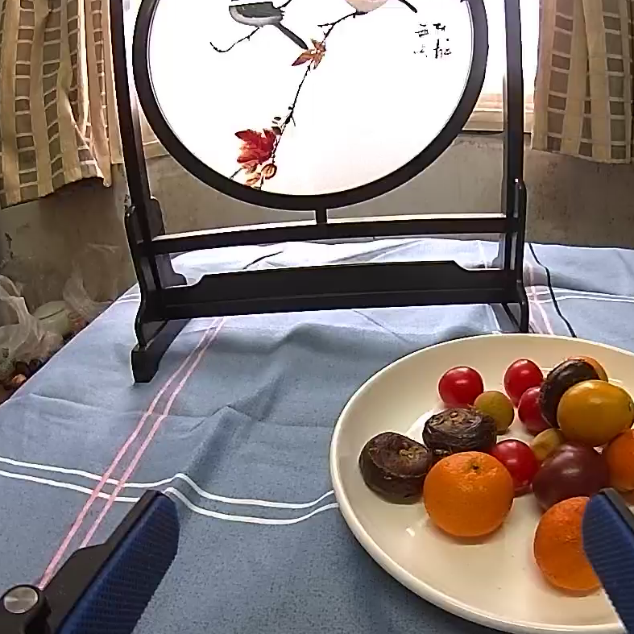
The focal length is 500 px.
<question>Does a 8 centimeters opening suffice to grasp the small orange fruit seen at (468, 491) across its width? Answer yes or no.</question>
<answer>Yes</answer>
<question>I'm trying to figure out if the white plate or the small red tomato seen at (459, 386) is closer to the camera. Which?</question>
<answer>The white plate</answer>
<question>Not the pixel distance, the real one: how far is the white plate seen at (491, 582) from the small red tomato seen at (459, 386) (cm)?</question>
<answer>Approximately 14.3 centimeters</answer>
